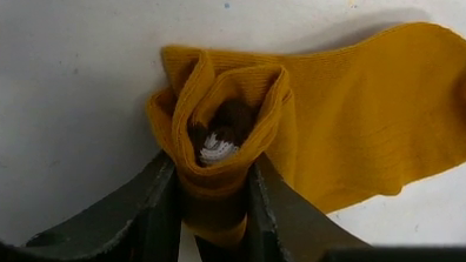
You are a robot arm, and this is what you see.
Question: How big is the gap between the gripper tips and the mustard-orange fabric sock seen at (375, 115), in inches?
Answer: around 3.3in

